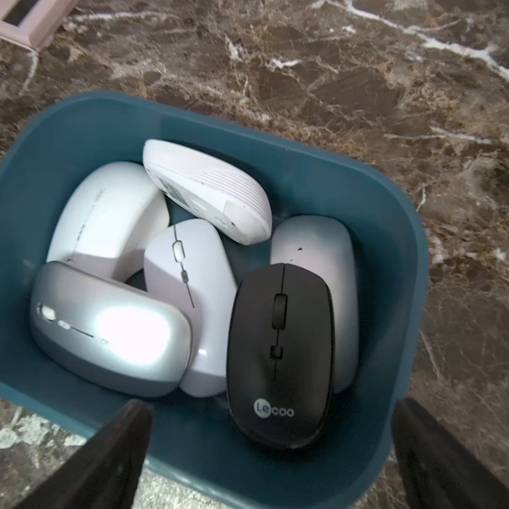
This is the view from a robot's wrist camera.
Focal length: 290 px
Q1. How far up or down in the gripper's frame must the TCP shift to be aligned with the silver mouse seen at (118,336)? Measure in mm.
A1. Move 21 mm down.

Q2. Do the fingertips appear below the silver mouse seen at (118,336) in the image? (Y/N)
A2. Y.

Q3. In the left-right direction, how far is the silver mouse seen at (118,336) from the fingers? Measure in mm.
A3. About 84 mm to the left.

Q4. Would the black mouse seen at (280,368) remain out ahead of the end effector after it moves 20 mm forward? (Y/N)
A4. Y

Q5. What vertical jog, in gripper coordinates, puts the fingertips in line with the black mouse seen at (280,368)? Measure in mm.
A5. Move 24 mm down.

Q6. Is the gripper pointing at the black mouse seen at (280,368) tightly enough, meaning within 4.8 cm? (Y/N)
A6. Y

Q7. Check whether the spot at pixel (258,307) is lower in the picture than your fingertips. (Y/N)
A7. N.

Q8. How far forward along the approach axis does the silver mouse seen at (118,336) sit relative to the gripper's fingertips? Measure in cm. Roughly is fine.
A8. 6 cm or so.

